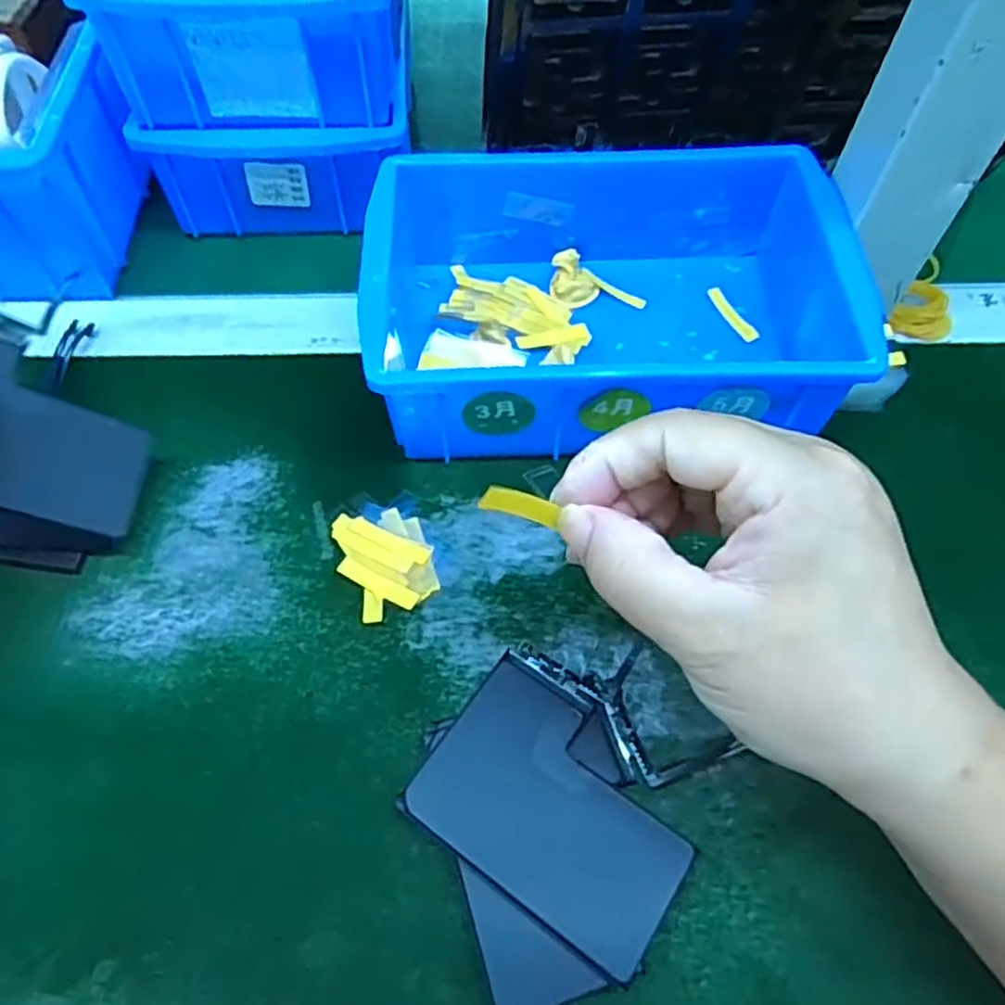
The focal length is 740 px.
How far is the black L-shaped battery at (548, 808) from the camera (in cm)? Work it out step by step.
Opposite edges: (450, 723), (633, 976)
Actual size ≈ 10.2 cm
Size in pixels = √((633 - 450)² + (976 - 723)²) = 312 px
Distance from the camera = focal length · actual size / size in pixels = 740 · 10.2 / 312 = 24.2 cm
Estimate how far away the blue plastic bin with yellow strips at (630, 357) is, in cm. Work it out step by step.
Opposite edges: (356, 307), (881, 297)
Actual size ≈ 23.8 cm
Size in pixels = √((881 - 356)² + (307 - 297)²) = 525 px
Distance from the camera = focal length · actual size / size in pixels = 740 · 23.8 / 525 = 33.5 cm
